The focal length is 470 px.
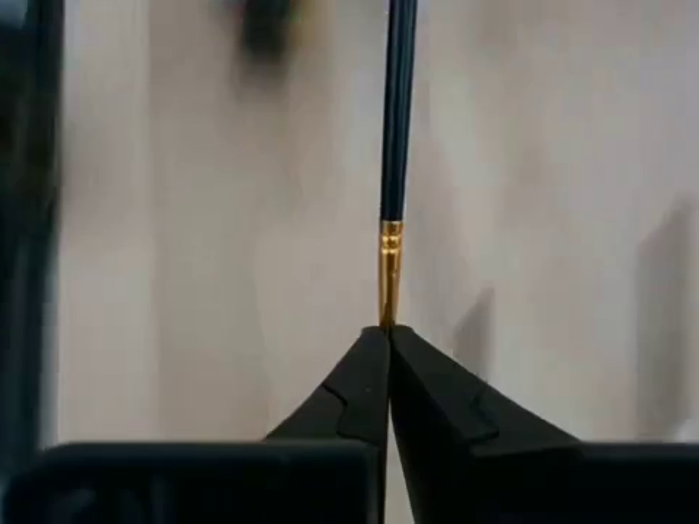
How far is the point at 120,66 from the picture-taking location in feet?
0.802

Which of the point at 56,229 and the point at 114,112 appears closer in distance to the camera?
the point at 56,229

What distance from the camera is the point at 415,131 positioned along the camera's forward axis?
24.9cm

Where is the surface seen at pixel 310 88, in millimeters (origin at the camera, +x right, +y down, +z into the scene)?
(-21, -92, 251)

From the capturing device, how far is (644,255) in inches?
9.47

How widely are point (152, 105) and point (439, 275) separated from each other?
16.9cm

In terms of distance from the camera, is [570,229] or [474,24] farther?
[474,24]

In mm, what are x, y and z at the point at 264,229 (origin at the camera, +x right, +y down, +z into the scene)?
(-41, -16, 226)

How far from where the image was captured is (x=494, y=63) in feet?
0.874

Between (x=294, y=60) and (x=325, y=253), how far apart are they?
0.111m

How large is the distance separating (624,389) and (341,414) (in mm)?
204

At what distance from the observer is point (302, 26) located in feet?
0.860

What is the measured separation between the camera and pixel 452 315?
0.729 feet

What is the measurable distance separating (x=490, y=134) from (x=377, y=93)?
0.063m

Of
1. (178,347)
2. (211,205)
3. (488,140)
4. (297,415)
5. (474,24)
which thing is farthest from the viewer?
(474,24)

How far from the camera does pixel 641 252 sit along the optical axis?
24.1cm

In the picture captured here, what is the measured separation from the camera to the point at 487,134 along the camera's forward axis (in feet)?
0.828
